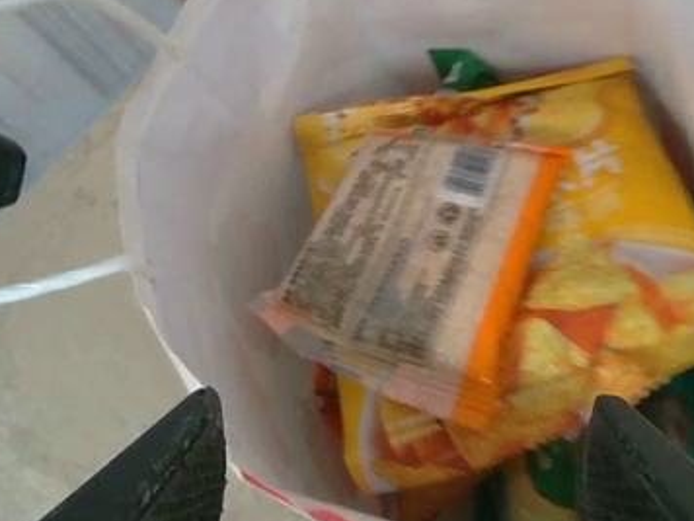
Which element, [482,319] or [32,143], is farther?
[32,143]

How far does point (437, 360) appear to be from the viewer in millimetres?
225

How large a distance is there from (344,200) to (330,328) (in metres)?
0.047

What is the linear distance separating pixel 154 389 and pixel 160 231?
0.286 meters

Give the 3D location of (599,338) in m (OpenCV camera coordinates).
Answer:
(0.073, 0.022, 0.221)

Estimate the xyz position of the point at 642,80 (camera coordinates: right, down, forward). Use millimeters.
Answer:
(119, -72, 295)

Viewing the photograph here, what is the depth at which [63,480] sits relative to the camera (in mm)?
498

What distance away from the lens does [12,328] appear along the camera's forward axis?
55.2 centimetres

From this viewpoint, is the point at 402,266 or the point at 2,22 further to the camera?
the point at 2,22

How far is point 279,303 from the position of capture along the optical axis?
0.243m

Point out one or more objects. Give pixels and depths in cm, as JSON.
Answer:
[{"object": "yellow-orange chip packet", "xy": [640, 276], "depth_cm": 22.8}, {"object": "orange-edged packet", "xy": [406, 246], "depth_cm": 24.9}, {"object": "green packet", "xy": [462, 65], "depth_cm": 32.2}]

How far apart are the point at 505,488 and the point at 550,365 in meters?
0.088

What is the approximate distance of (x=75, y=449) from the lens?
503 millimetres

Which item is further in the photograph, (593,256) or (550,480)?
(550,480)

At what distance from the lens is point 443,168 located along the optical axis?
0.261 metres

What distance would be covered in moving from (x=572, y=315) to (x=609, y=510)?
0.143 m

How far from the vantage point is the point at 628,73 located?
287mm

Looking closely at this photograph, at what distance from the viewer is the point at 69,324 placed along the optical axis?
0.538m
